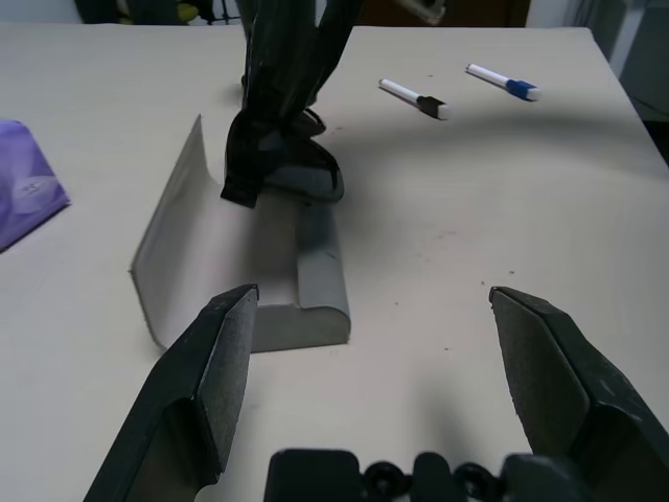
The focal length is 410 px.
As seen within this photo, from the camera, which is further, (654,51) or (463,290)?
(654,51)

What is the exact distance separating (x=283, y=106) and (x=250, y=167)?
29 millimetres

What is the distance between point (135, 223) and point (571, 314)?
25.6 cm

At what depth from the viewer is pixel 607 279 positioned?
7.93 inches

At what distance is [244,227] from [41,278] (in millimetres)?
116

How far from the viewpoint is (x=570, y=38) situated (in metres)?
0.550

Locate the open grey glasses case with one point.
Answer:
(240,263)

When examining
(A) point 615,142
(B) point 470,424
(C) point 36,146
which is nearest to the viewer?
(B) point 470,424

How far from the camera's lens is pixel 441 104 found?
0.364m

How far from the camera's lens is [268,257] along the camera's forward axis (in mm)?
223

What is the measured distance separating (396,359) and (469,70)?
1.317 feet

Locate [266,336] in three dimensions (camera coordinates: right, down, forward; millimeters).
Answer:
(-30, 35, 178)

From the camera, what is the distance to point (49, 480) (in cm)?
14.3

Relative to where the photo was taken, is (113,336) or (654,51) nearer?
(113,336)

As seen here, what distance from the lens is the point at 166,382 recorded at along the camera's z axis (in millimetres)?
76

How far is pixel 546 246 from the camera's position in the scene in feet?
0.735

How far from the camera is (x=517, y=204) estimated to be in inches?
10.14

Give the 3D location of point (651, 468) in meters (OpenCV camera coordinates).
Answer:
(0.050, 0.033, 0.064)
